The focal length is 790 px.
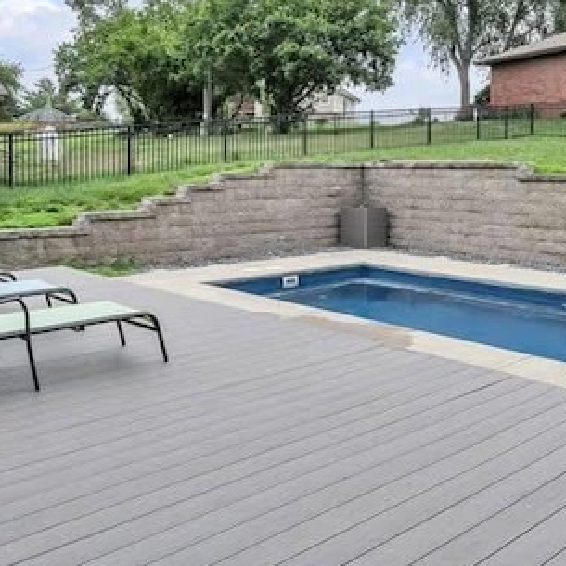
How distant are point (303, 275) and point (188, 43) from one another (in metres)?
14.1

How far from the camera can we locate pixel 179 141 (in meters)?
14.4

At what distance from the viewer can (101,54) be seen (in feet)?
100

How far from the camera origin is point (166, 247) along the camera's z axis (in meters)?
11.4

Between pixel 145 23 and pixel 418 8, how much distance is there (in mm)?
10770

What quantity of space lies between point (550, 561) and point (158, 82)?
2874 centimetres

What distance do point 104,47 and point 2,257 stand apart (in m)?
22.9

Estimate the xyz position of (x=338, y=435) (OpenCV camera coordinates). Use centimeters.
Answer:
(26, 70, 386)

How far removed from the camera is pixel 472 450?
3672mm

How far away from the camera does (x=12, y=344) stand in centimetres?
569

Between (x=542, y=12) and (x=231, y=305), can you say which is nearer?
(x=231, y=305)

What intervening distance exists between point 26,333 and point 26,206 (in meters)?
7.50

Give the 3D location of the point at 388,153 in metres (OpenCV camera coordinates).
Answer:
(2.16, -2.66, 15.94)

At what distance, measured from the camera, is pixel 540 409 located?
4.27m

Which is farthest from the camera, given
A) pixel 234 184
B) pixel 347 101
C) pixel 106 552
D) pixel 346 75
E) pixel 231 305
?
pixel 347 101

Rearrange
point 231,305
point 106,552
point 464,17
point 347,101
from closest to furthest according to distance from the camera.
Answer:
point 106,552 → point 231,305 → point 464,17 → point 347,101

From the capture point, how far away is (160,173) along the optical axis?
13768mm

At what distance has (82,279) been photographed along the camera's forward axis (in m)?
8.31

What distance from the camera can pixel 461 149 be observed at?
647 inches

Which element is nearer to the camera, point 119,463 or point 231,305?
point 119,463

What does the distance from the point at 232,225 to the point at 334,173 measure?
90.9 inches

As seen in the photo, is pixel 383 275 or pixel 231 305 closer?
pixel 231 305

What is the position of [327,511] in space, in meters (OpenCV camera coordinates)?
(0.16, 0.81, 3.04)
